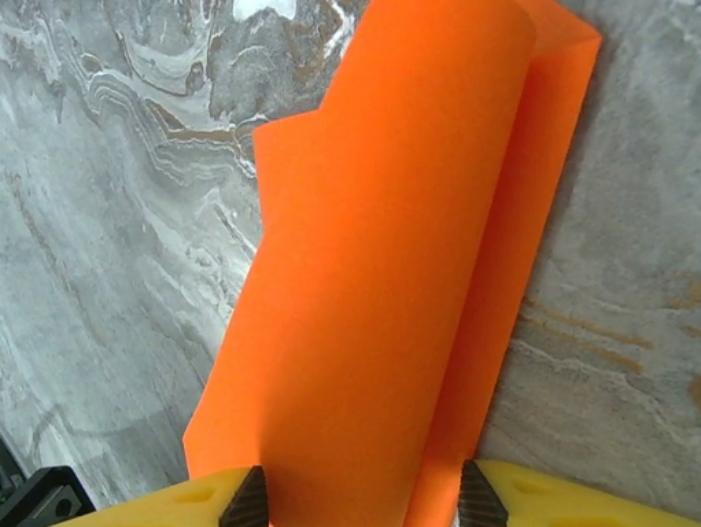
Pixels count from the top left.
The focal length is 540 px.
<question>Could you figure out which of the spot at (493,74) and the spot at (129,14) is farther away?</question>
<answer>the spot at (129,14)</answer>
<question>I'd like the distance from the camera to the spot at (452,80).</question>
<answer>6.7 cm</answer>
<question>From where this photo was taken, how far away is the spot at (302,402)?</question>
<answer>8.2 cm</answer>
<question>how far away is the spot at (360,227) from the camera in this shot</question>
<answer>7.3 cm</answer>
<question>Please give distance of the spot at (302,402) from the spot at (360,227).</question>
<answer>2.9 cm</answer>
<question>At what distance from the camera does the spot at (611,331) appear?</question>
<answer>7.2 cm</answer>
